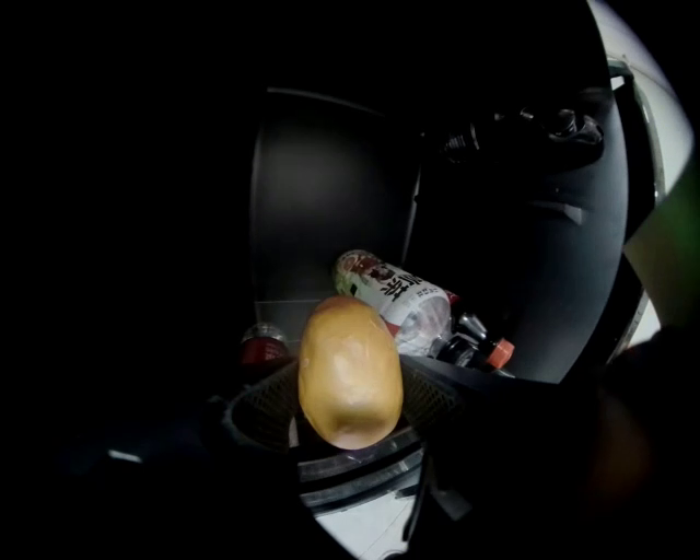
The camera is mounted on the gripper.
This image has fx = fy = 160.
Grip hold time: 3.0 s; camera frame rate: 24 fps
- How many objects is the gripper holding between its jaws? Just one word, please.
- One
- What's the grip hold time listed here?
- The grip hold time is 3.0 s.
- Tell me the distance from the camera to the point at column 364, row 375. Measure in centimetres. Roughly is fine. Tell me briefly.
- Depth: 7 cm.
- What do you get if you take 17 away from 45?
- It's 28.
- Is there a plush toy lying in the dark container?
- No, there isn't.
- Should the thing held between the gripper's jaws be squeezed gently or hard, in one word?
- Gently
